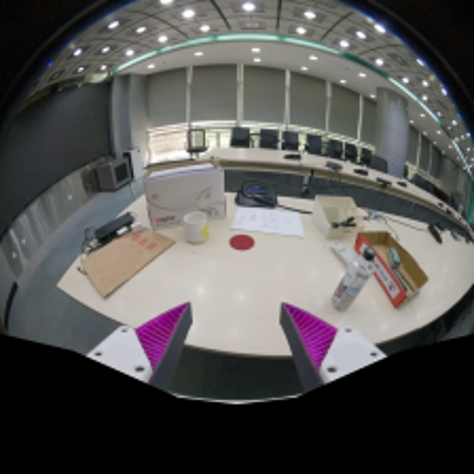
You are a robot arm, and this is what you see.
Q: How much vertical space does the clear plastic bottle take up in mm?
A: about 178 millimetres
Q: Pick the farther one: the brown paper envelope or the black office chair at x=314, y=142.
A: the black office chair
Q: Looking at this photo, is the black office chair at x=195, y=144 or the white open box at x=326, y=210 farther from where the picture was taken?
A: the black office chair
